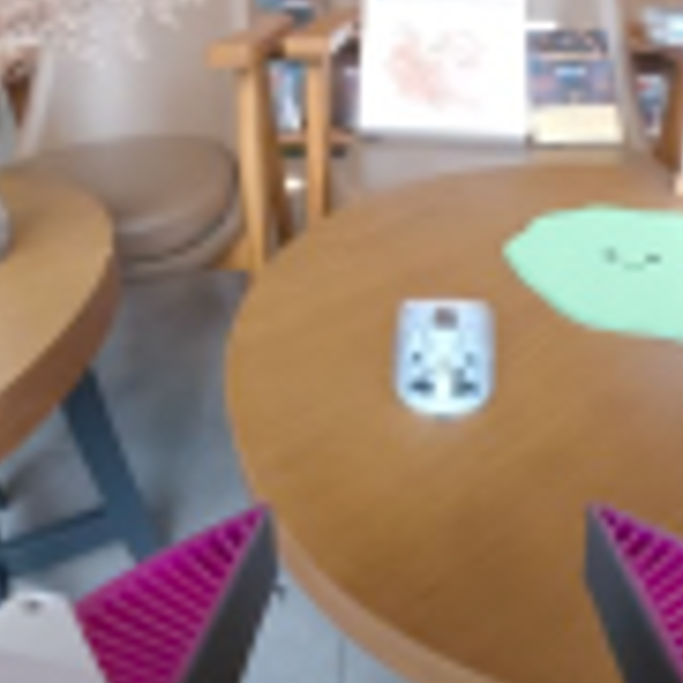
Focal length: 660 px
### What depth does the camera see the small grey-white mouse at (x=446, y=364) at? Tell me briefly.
The camera sees the small grey-white mouse at (x=446, y=364) at a depth of 0.384 m.

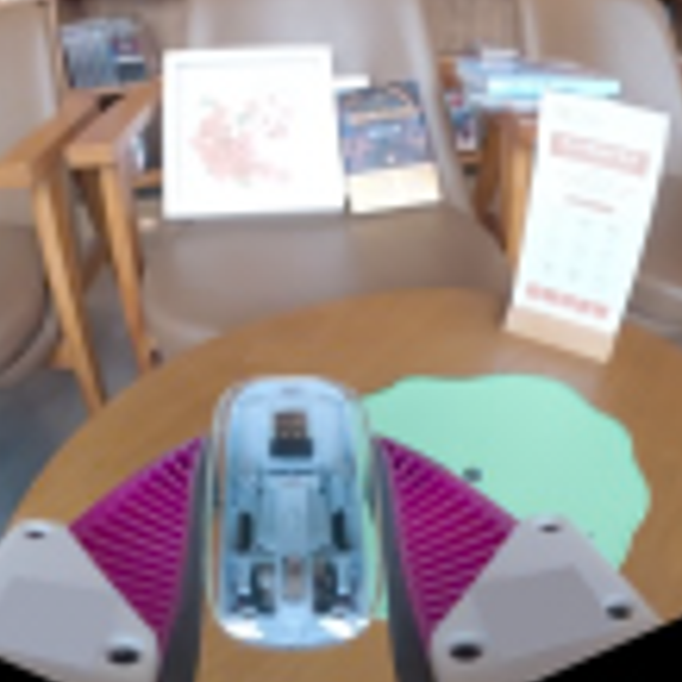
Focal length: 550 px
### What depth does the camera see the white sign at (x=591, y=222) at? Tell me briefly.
The camera sees the white sign at (x=591, y=222) at a depth of 0.406 m.

